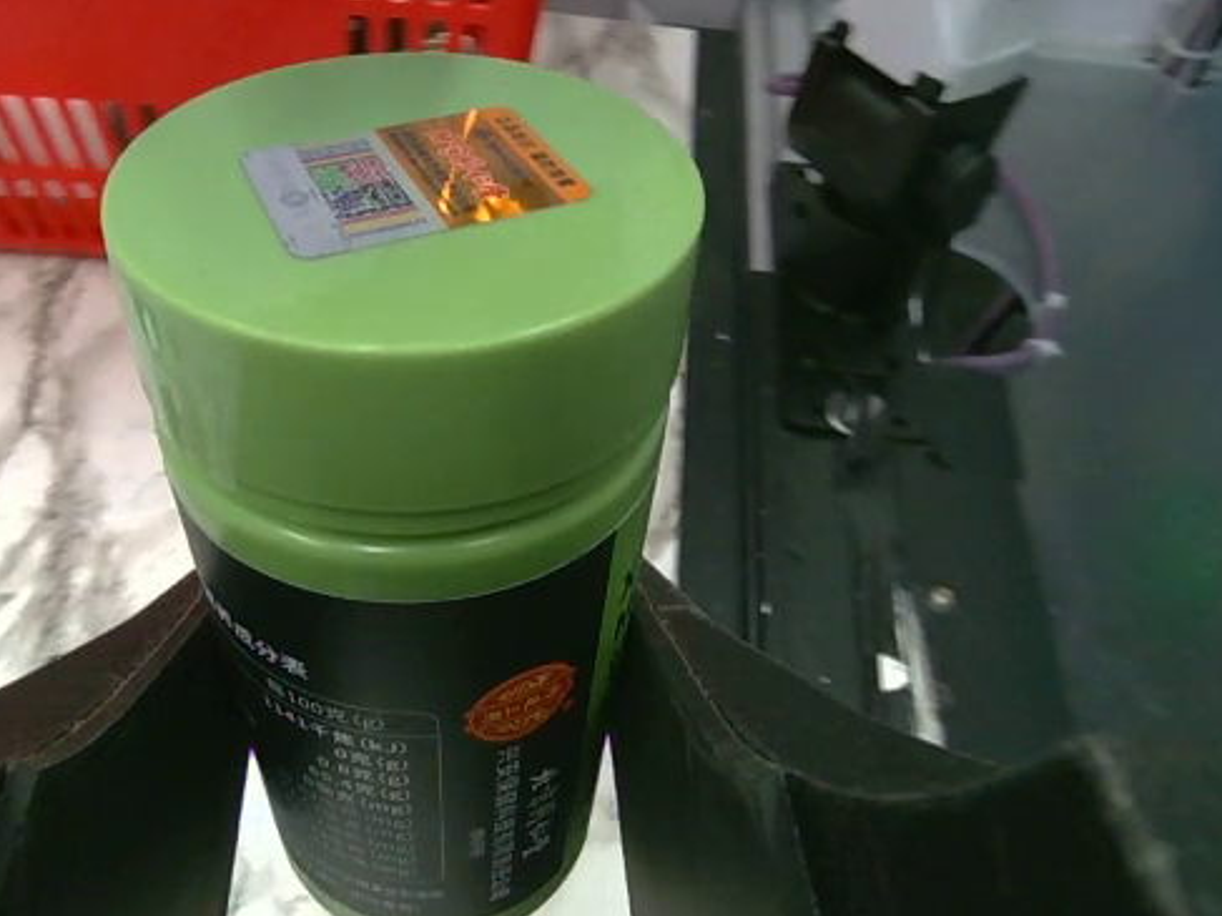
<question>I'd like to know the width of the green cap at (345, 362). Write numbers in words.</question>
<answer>four centimetres</answer>
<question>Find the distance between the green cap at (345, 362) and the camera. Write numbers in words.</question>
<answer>six centimetres</answer>
